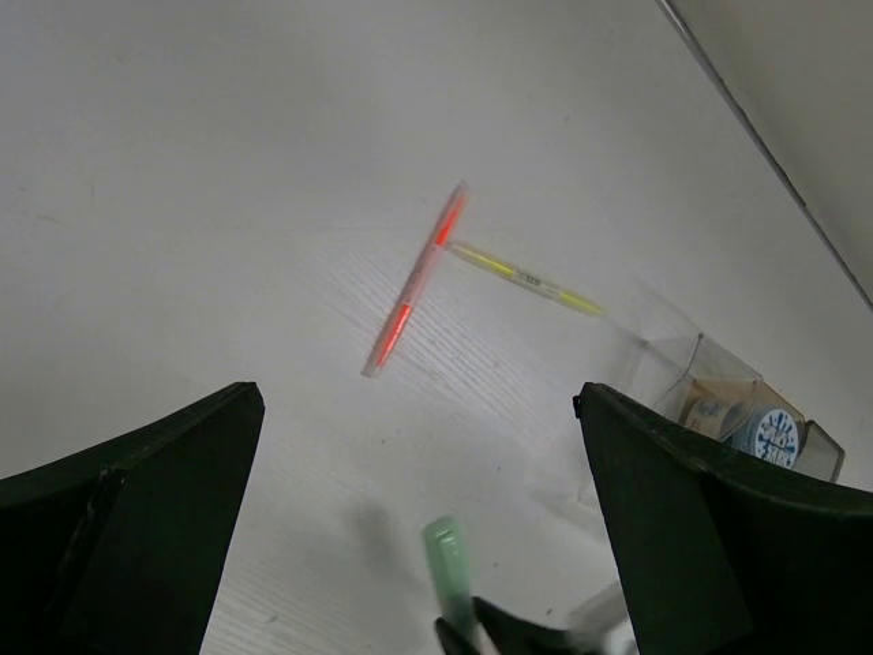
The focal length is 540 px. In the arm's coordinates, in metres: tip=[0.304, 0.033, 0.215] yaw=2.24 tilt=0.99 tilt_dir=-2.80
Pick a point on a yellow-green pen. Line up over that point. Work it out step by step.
Yellow-green pen: pixel (465, 251)
Spot straight below the gripper: (285, 368)
Offset right in the picture ~ 0.128 m
Offset up in the picture ~ 0.083 m
Picture right, in the arm's axes = (cos(yaw), sin(yaw)) = (cos(2.24), sin(2.24)) = (-0.620, 0.784)
Picture up, in the arm's axes = (-sin(yaw), cos(yaw)) = (-0.784, -0.620)
Move = offset right * picture right + offset up * picture up = 0.128 * (-0.620, 0.784) + 0.083 * (-0.784, -0.620) = (-0.144, 0.049) m
New position = tip + move = (0.304, 0.033) + (-0.144, 0.049) = (0.160, 0.082) m
Length of the move = sqrt((-0.144)**2 + 0.049**2) = 0.152 m
Lined up before moving (within 0.02 m)? 0.152 >= 0.02, so no
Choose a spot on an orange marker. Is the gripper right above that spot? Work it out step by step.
Orange marker: pixel (438, 242)
Spot straight below the gripper: (285, 368)
Offset right in the picture ~ 0.106 m
Offset up in the picture ~ 0.088 m
Picture right, in the arm's axes = (cos(yaw), sin(yaw)) = (cos(2.24), sin(2.24)) = (-0.620, 0.784)
Picture up, in the arm's axes = (-sin(yaw), cos(yaw)) = (-0.784, -0.620)
Move = offset right * picture right + offset up * picture up = 0.106 * (-0.620, 0.784) + 0.088 * (-0.784, -0.620) = (-0.135, 0.029) m
New position = tip + move = (0.304, 0.033) + (-0.135, 0.029) = (0.169, 0.062) m
Length of the move = sqrt((-0.135)**2 + 0.029**2) = 0.138 m
Lined up (within 0.02 m)? 0.138 >= 0.02, so no
